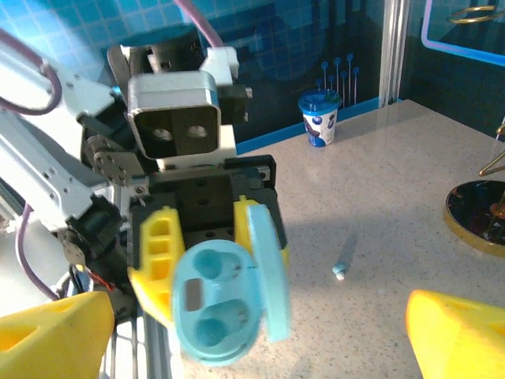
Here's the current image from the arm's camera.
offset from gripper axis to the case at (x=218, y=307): left by 1.7 centimetres / down by 3.5 centimetres
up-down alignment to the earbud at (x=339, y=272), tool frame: down by 22.9 centimetres
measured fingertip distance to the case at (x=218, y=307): 5.1 centimetres
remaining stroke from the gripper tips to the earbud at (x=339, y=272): 28.1 centimetres
